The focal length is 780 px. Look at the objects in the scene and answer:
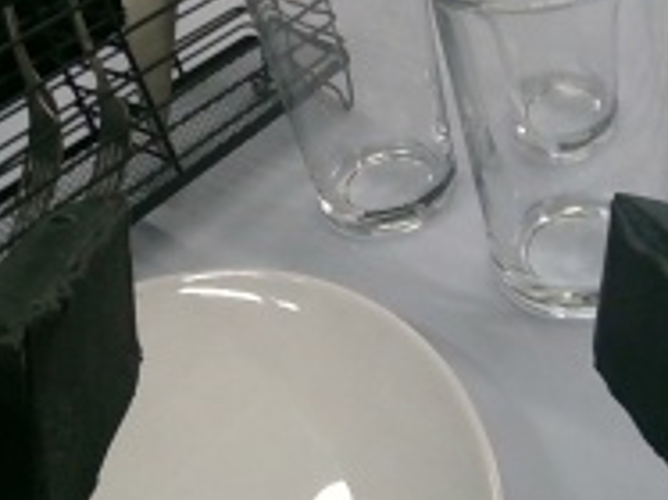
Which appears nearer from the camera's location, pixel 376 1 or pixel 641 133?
pixel 641 133

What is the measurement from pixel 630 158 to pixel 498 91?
4.1 centimetres

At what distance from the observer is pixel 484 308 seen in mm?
261

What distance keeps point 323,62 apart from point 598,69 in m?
0.095

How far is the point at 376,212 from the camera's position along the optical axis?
0.294 metres

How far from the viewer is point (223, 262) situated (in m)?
0.316

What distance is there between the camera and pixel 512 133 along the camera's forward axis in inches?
8.13

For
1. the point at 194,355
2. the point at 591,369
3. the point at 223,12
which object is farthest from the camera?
the point at 223,12

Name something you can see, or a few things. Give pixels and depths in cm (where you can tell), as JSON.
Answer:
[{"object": "white plate", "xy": [294, 473], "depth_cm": 22.7}, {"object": "glasses", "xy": [562, 98]}]

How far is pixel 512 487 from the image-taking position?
0.211 m

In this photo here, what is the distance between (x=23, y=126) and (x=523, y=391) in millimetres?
371

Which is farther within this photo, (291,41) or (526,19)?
(291,41)

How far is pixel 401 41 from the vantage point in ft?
0.826

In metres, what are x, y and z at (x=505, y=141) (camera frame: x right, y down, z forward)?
(0.046, -0.030, 0.210)

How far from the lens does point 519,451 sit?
0.218 m

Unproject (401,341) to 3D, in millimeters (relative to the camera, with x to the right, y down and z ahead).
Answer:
(19, 26, 227)

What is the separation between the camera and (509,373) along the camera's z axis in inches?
9.39

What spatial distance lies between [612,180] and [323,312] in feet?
0.312
